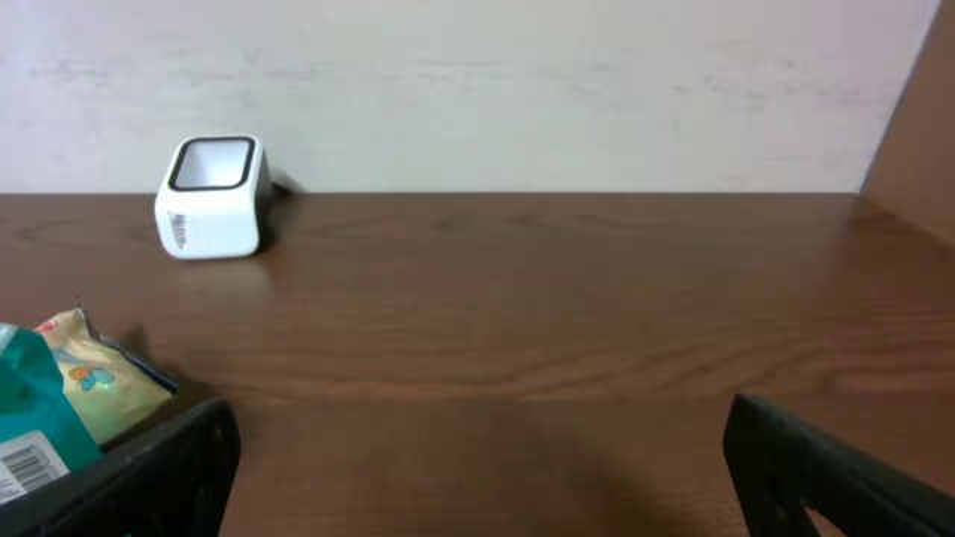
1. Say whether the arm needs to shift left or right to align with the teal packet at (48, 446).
left
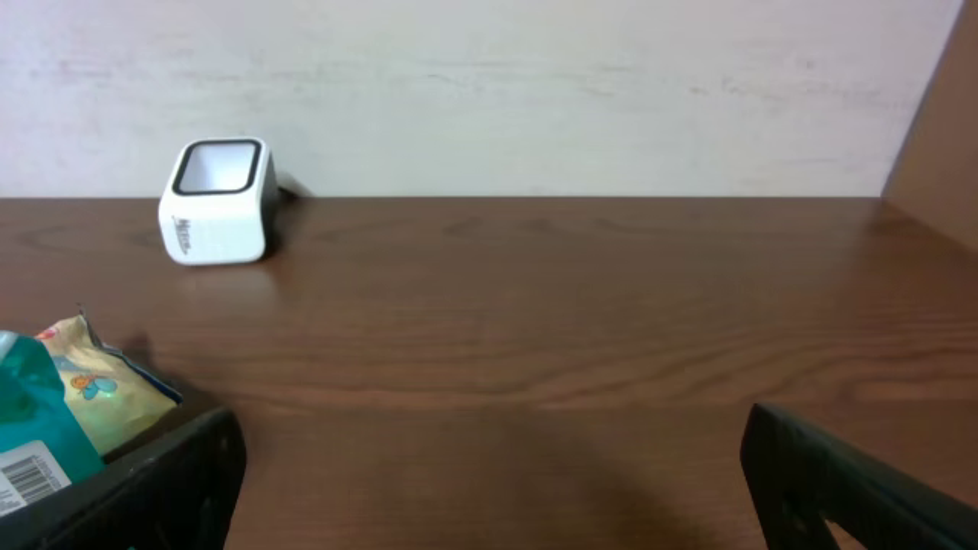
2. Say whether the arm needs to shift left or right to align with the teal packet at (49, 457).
left
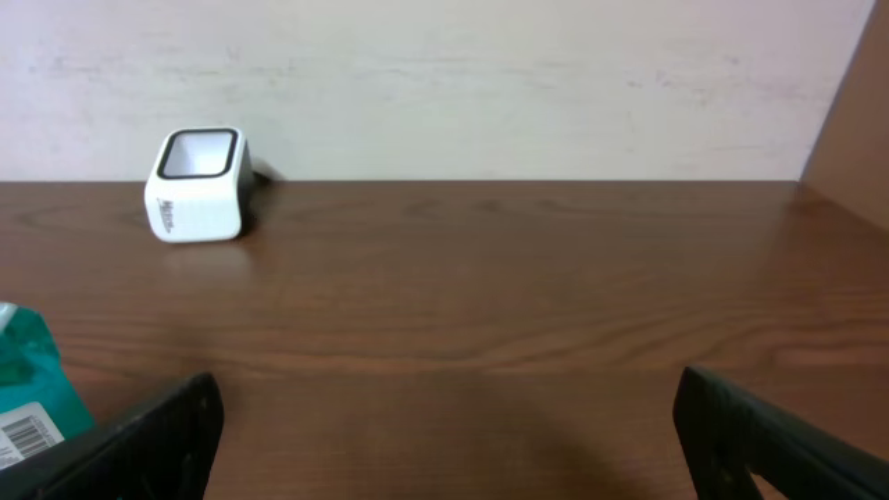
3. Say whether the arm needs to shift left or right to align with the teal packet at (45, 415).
left
